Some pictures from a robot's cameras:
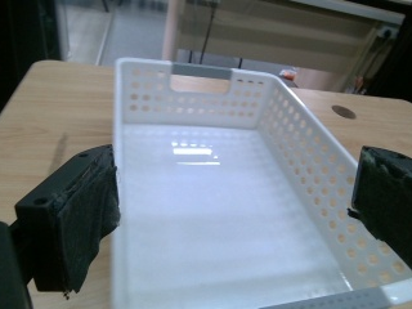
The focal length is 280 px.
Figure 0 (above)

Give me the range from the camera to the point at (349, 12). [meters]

I'd say 1.442 metres.

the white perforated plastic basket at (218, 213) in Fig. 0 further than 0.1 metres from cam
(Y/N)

Y.

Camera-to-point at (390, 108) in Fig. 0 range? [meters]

Somewhere near 0.615 metres.

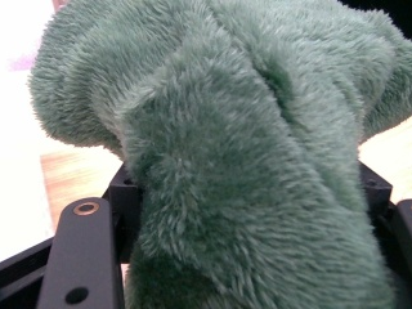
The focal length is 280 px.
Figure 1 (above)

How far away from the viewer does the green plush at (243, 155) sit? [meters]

The camera is 0.064 metres from the green plush at (243, 155).

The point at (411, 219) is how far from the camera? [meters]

Roughly 0.069 metres.

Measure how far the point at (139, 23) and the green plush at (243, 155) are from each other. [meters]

About 0.046 metres.

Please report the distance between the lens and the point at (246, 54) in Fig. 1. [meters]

Depth: 0.068 metres.

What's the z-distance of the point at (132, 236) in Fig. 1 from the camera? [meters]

That's 0.082 metres.

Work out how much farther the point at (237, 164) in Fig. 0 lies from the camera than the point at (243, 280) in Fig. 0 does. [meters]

The point at (237, 164) in Fig. 0 is 0.116 metres farther back.

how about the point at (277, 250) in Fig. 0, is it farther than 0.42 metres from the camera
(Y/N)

N.

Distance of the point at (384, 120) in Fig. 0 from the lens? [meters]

About 0.556 metres.

